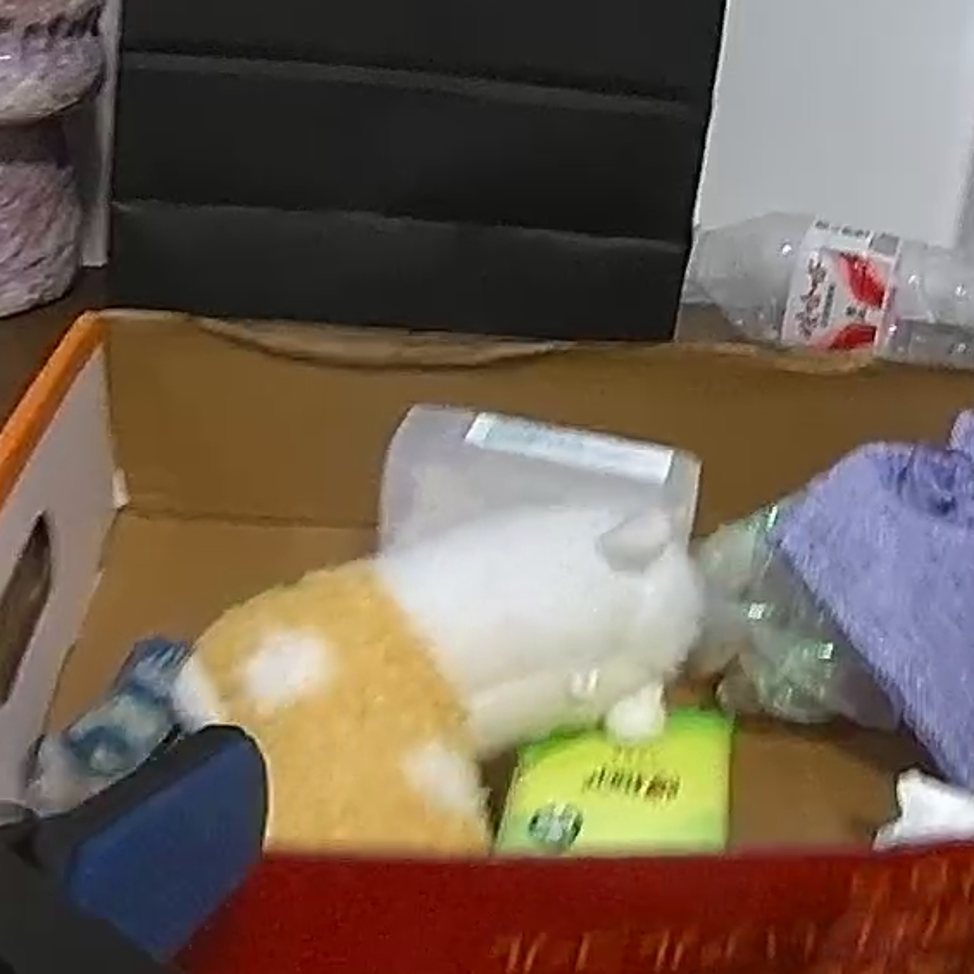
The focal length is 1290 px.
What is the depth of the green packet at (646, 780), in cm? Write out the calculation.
True size ≈ 5.0 cm
Opposite edges: (509, 780), (731, 780)
Size in pixels = 731 - 509 = 222 px
Distance from the camera = focal length * true size / size in pixels = 1290 * 5.0 / 222 = 29.1 cm
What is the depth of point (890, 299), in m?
0.599
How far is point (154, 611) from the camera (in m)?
0.358
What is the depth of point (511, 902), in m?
0.206
